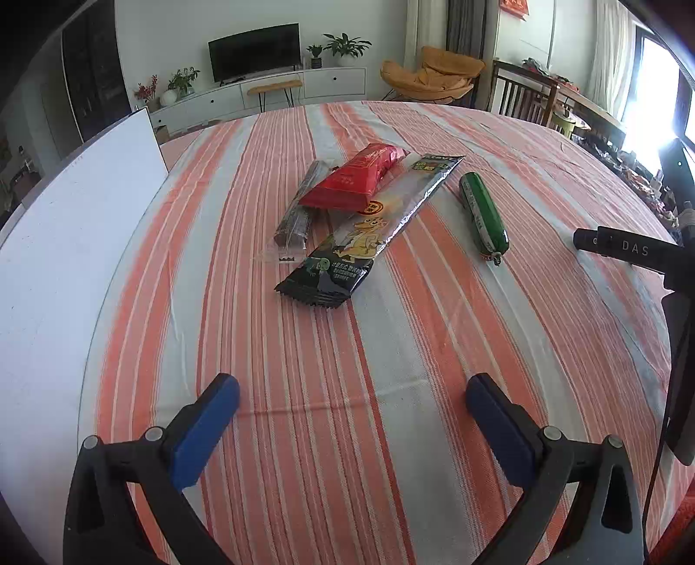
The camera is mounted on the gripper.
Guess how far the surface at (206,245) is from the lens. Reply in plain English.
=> From the viewpoint of this photo, the surface at (206,245) is 16.4 cm away.
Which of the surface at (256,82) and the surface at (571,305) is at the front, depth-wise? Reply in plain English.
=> The nearer to the camera, of the surface at (256,82) and the surface at (571,305), is the surface at (571,305).
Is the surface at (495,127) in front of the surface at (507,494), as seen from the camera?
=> no
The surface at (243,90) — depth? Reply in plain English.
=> The range from the camera to the surface at (243,90) is 171.2 cm.
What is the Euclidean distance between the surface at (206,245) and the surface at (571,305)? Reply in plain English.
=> The segment joining the surface at (206,245) and the surface at (571,305) has a length of 25.3 cm.
